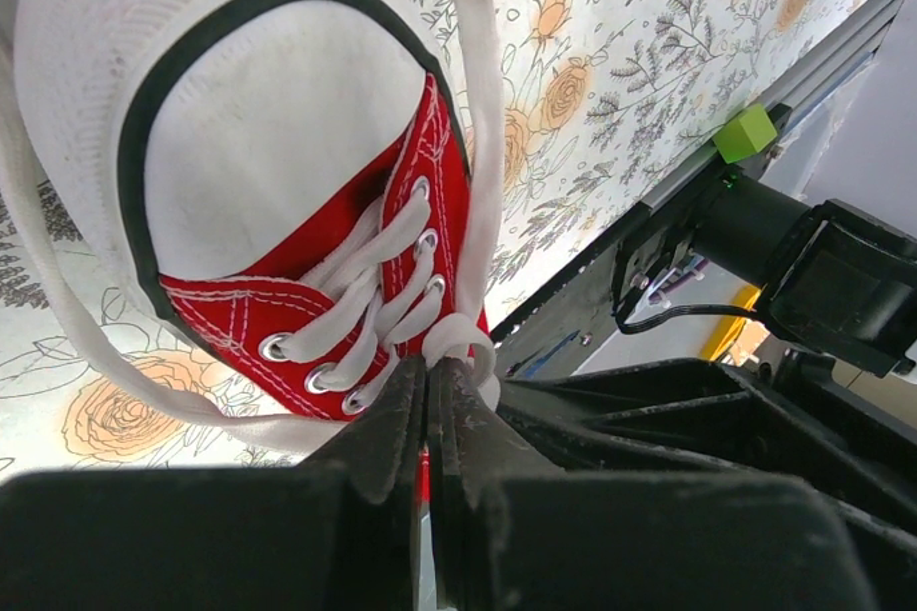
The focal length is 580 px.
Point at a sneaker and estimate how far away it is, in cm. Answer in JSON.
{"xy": [226, 98], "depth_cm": 8.4}
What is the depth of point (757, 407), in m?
0.156
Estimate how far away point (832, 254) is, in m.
0.337
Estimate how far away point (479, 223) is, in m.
0.163
